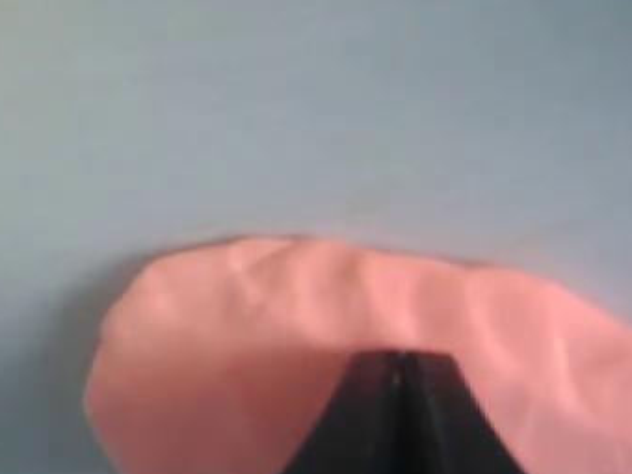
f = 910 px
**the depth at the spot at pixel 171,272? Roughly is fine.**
About 5 inches

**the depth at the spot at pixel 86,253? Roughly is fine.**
About 5 inches

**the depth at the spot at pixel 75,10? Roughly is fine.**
About 5 inches

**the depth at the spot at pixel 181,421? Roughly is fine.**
About 5 inches

